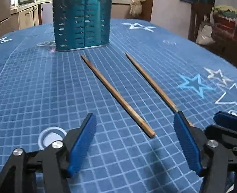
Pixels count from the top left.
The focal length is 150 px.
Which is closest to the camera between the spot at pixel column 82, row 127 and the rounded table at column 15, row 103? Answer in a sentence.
In this photo, of the spot at pixel column 82, row 127 and the rounded table at column 15, row 103, the one closer to the camera is the spot at pixel column 82, row 127.
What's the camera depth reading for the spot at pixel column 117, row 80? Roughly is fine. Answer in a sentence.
The camera sees the spot at pixel column 117, row 80 at a depth of 24 cm.
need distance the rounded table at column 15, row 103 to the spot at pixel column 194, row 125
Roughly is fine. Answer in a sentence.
The distance of the rounded table at column 15, row 103 from the spot at pixel column 194, row 125 is about 25 cm.
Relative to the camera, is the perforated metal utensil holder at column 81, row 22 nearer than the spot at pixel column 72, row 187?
no
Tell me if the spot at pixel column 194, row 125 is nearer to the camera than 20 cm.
yes
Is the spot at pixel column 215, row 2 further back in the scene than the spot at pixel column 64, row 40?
yes
